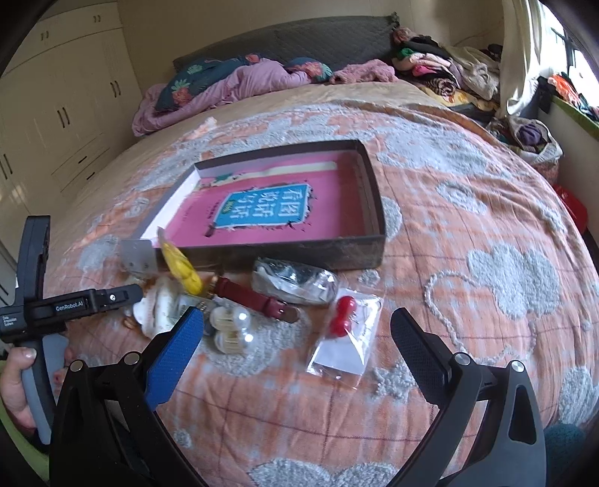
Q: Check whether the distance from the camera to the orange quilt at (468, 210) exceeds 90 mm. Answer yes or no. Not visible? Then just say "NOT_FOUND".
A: Yes.
